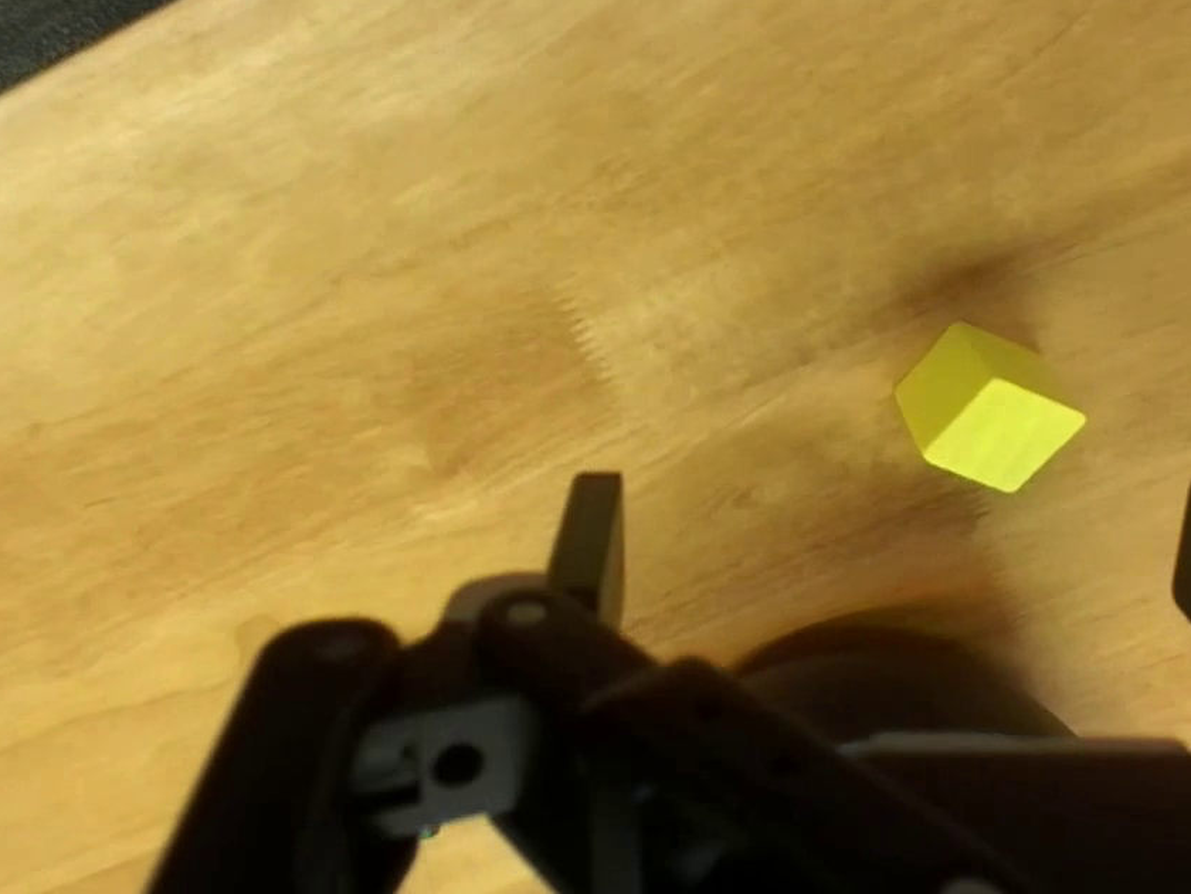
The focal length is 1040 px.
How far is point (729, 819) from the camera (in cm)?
8.0
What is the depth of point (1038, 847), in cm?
8.4
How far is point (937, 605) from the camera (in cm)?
33.7
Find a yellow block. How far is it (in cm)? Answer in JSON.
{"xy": [991, 423], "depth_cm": 26.6}
